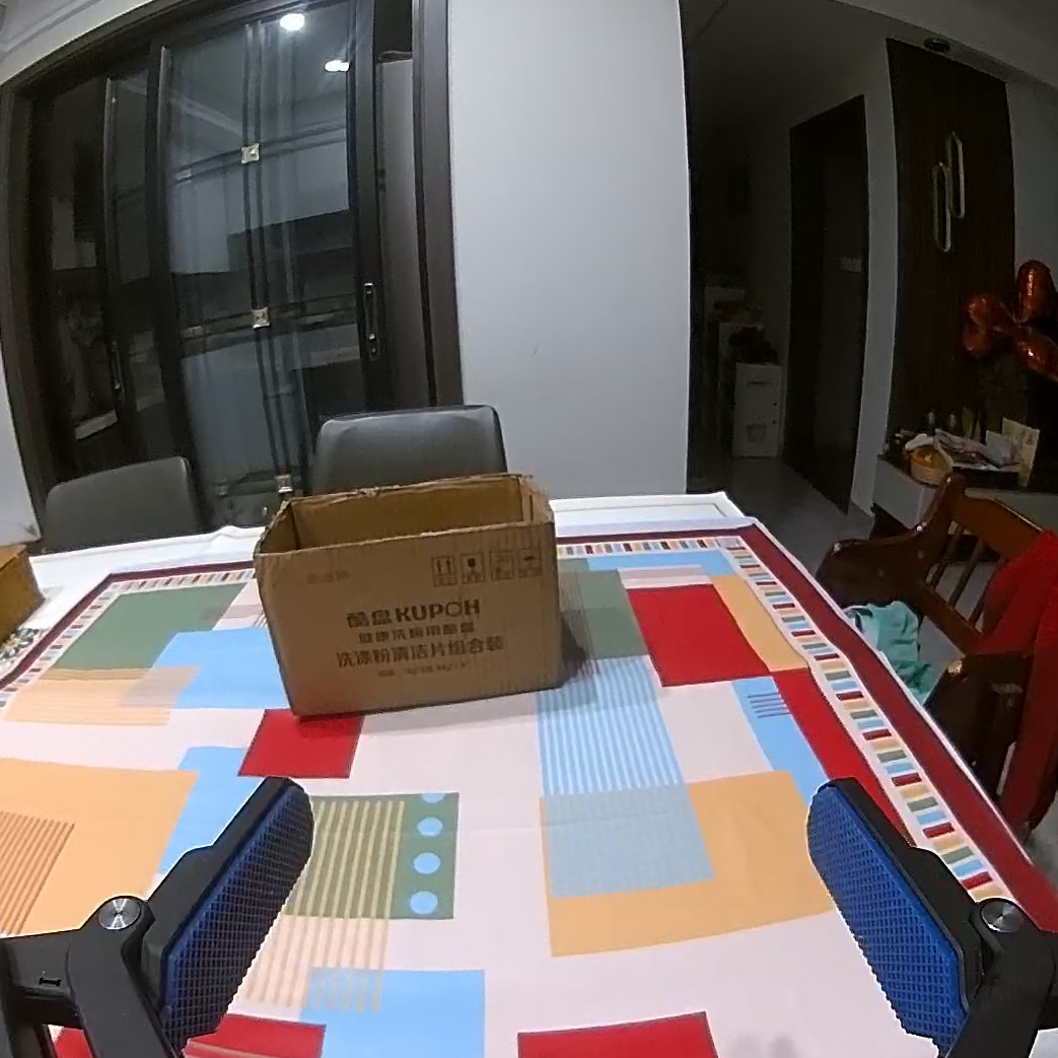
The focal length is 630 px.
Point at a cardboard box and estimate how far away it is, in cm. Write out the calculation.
Location: (401, 596)
Edge pixels: (266, 612), (557, 578)
Size in pixels = sqrt((557 - 266)^2 + (612 - 578)^2) = 293 px
True size ≈ 22.8 cm
Depth = focal length * true size / size in pixels = 630 * 22.8 / 293 = 49.0 cm
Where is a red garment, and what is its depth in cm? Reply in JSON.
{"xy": [1044, 601], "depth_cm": 60.0}
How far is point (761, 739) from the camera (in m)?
0.461
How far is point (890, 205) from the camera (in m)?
1.982
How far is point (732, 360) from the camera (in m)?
3.487
